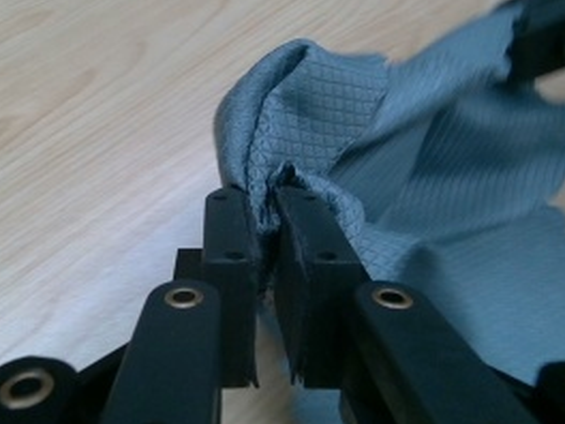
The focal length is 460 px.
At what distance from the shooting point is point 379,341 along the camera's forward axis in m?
0.07

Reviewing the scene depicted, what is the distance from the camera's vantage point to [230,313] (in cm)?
7.8

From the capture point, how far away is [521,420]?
0.05 metres

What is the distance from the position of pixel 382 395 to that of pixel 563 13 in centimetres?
14.8

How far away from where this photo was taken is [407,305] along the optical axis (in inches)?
2.88

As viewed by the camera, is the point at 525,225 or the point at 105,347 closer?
the point at 105,347

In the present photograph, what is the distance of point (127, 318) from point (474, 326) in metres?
0.12

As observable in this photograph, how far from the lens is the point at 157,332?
63mm

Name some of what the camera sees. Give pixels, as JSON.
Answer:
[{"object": "cloth", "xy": [360, 144]}]

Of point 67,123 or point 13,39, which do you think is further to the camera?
point 13,39

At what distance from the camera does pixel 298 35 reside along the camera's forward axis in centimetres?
25.7

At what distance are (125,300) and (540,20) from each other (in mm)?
169

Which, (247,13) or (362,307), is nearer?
(362,307)

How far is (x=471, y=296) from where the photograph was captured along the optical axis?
0.18 metres

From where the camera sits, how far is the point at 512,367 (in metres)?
0.16

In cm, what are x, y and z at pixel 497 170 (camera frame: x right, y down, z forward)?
(7.5, -1.5, 17.6)

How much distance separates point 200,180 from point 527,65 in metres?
0.12

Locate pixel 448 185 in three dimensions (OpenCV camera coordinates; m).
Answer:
(0.059, -0.010, 0.178)
